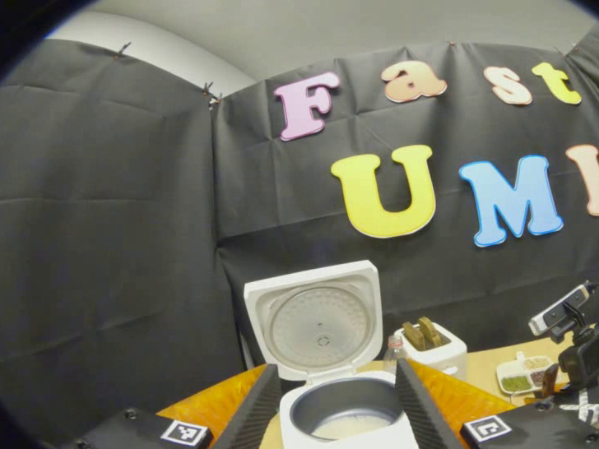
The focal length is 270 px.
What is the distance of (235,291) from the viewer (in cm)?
104.8

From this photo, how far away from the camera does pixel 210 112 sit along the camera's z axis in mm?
1248

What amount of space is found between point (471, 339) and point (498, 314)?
0.14 metres

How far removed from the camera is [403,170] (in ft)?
2.86

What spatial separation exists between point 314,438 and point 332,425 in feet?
0.61

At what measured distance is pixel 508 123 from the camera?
0.71m

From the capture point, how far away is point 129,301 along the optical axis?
2.201 ft

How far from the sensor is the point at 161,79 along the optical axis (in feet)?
3.10

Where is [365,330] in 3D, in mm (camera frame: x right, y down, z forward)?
(137, 255, 504)

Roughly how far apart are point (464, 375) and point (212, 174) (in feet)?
4.15

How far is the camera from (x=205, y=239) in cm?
102.8

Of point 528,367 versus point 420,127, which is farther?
point 420,127

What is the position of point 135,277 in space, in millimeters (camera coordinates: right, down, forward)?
(-539, 176, 718)

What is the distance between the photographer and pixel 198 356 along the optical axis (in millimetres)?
799

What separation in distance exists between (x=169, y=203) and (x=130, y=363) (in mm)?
654

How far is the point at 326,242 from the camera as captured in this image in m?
0.94

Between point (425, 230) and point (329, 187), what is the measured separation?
1.289ft

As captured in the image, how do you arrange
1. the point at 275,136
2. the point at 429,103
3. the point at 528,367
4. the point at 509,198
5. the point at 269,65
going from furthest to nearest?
the point at 269,65, the point at 275,136, the point at 429,103, the point at 509,198, the point at 528,367

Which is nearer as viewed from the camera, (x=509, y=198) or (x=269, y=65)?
(x=509, y=198)

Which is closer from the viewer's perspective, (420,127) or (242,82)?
(420,127)

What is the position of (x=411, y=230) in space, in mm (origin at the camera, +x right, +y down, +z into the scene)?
(379, 19, 832)

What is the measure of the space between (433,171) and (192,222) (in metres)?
0.93

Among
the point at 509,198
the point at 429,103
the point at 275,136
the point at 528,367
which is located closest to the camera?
the point at 528,367
